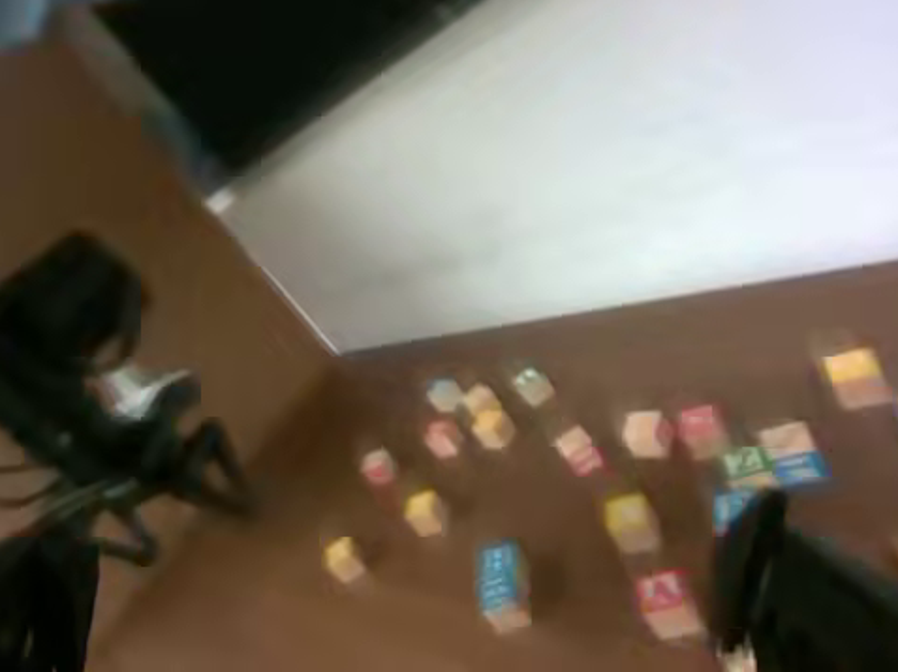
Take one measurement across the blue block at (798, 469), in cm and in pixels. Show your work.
Actual size ≈ 3.4 cm
Endpoints: (775, 474), (824, 464)
Size in the image = √((824 − 775)² + (474 − 464)²) = 50 px
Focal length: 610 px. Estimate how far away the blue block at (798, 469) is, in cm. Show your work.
Distance = focal length × actual size / size in the image = 610 × 3.4 / 50 = 41.5 cm
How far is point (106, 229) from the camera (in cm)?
104.8
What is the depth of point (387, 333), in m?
1.117
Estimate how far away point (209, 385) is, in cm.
111.6
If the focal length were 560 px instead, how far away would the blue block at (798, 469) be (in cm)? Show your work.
Distance = focal length × actual size / size in the image = 560 × 3.4 / 50 = 38.1 cm
